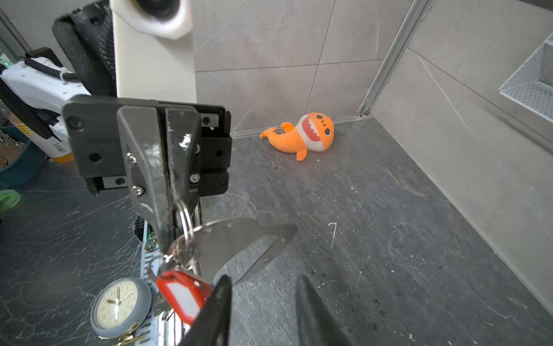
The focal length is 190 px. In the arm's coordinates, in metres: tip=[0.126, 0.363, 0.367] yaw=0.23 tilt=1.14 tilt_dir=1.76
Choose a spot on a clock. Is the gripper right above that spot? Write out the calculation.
Clock: at (121, 304)
Where the gripper would land: (244, 325)
Offset right in the image ≈ -0.215 m
Offset up in the image ≈ 0.025 m
Image right, in the arm's axes = (cos(yaw), sin(yaw)) = (cos(0.23), sin(0.23)) = (0.974, 0.228)
Image up, in the arm's axes = (-sin(yaw), cos(yaw)) = (-0.228, 0.974)
Move = offset right · image right + offset up · image up = -0.215 · (0.974, 0.228) + 0.025 · (-0.228, 0.974) = (-0.215, -0.025) m
Goal = tip + move = (0.126, 0.363) + (-0.215, -0.025) = (-0.089, 0.338) m
Distance to move = √((-0.215)² + (-0.025)²) = 0.216 m
Lined up (within 0.02 m)? 0.216 ≥ 0.02, so no
